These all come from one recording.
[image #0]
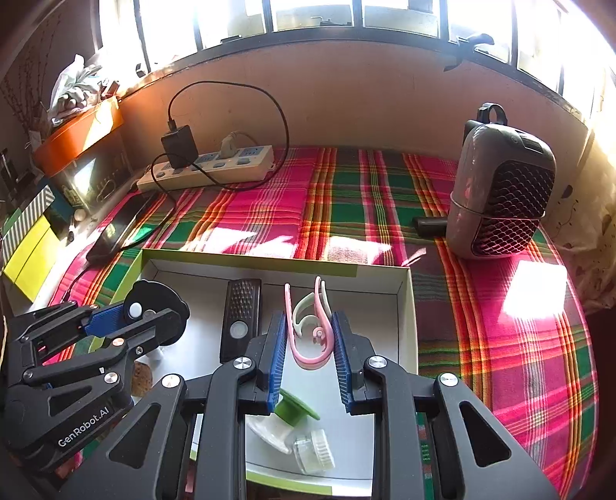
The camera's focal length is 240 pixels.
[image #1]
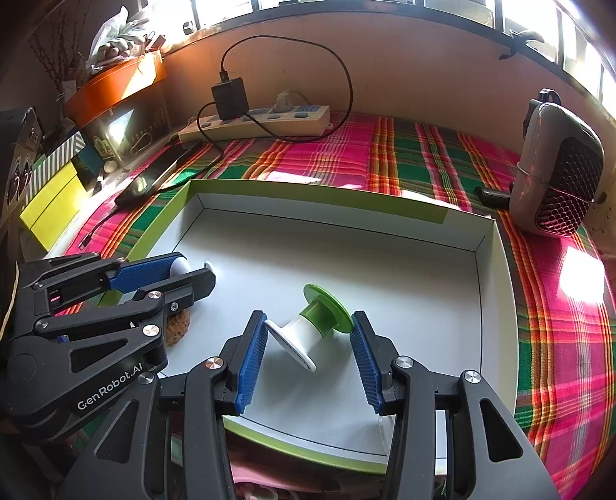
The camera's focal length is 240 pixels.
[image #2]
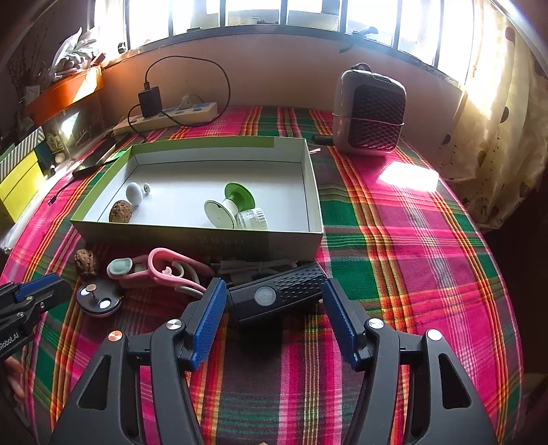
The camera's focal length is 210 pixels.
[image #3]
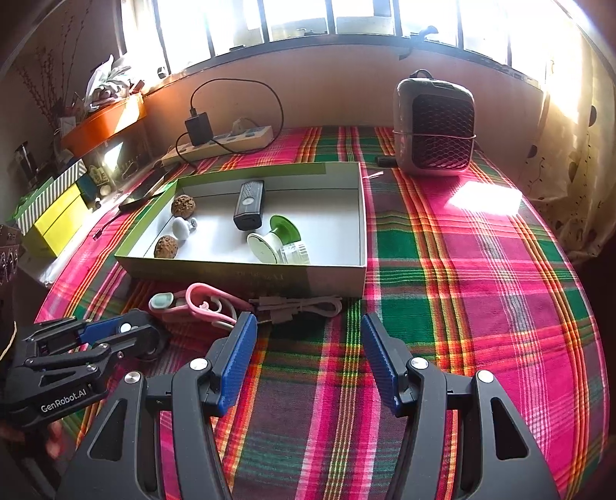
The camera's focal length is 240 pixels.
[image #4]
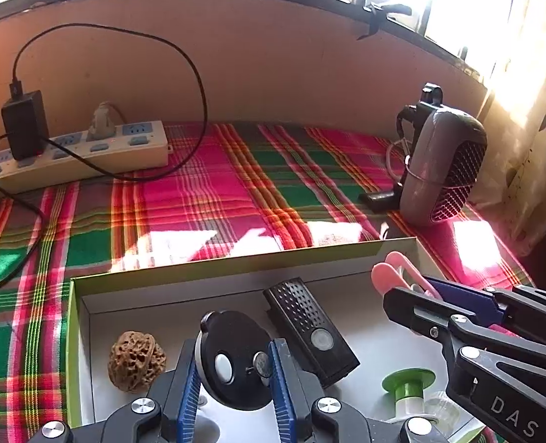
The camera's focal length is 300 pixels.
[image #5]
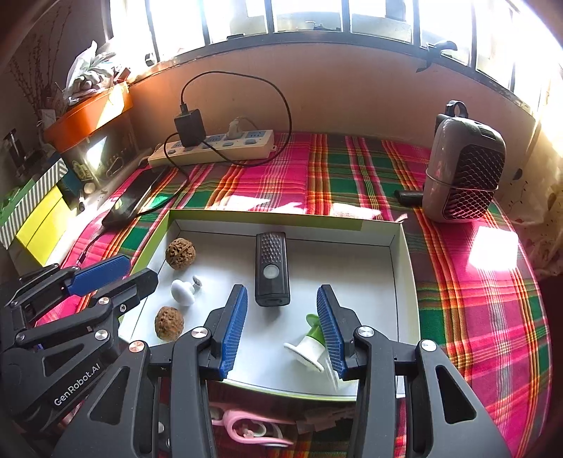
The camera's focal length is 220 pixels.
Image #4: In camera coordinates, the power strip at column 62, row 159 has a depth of 0.24 metres.
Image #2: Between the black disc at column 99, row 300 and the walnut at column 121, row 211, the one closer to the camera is the black disc.
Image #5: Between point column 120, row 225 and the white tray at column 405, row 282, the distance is 0.37 metres.
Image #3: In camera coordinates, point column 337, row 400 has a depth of 0.12 metres.
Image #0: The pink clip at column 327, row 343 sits 0.11 metres from the camera.
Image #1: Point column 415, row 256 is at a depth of 0.15 metres.
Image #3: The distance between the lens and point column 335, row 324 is 0.16 metres.
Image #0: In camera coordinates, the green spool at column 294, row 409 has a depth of 0.11 metres.
